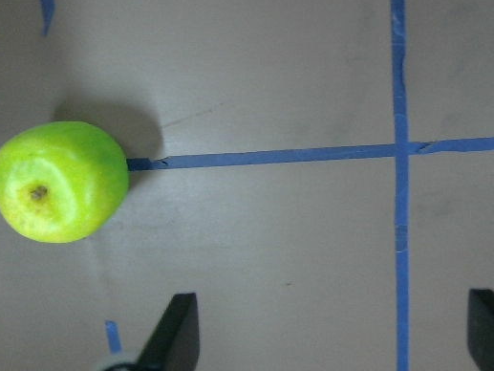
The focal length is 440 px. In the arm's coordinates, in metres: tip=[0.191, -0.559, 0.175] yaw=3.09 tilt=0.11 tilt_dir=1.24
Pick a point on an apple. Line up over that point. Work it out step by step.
Apple: pixel (58, 180)
Spot straight below the gripper: (320, 172)
Error right in the picture: about -0.166 m
Error up in the picture: about 0.013 m
Picture right, in the arm's axes = (cos(yaw), sin(yaw)) = (cos(3.09), sin(3.09)) = (-0.999, 0.052)
Picture up, in the arm's axes = (-sin(yaw), cos(yaw)) = (-0.052, -0.999)
Move = error right * picture right + error up * picture up = -0.166 * (-0.999, 0.052) + 0.013 * (-0.052, -0.999) = (0.165, -0.022) m
Target = tip + move = (0.191, -0.559) + (0.165, -0.022) = (0.356, -0.581) m
Distance to move = sqrt(0.165^2 + (-0.022)^2) = 0.166 m
Lined up to begin with (within 0.02 m)? 0.166 >= 0.02, so no
